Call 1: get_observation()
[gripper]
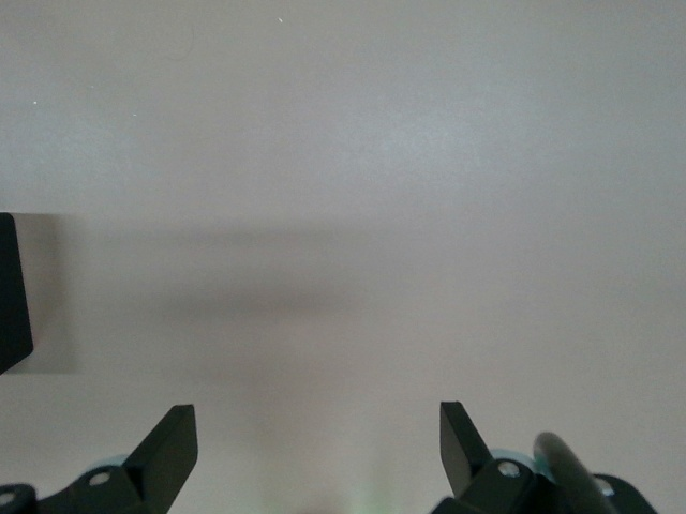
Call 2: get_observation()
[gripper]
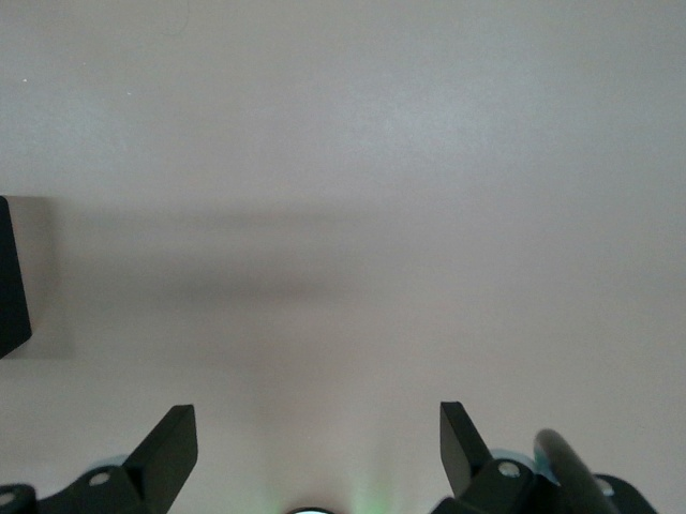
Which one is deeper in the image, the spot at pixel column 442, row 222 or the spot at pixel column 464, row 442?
The spot at pixel column 442, row 222.

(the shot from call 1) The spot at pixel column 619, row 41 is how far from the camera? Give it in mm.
536 mm.

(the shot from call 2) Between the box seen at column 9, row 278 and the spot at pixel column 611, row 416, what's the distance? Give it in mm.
921 mm.

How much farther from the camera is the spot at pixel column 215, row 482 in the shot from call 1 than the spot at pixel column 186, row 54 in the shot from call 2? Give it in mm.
147 mm.

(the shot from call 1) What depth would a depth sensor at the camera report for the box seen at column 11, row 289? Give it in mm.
591 mm.

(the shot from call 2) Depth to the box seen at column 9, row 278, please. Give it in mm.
583 mm.

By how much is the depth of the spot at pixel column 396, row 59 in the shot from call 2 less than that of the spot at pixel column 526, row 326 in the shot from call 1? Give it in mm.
86 mm.

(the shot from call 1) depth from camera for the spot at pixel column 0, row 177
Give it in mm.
593 mm.

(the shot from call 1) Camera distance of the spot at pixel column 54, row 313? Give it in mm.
632 mm.

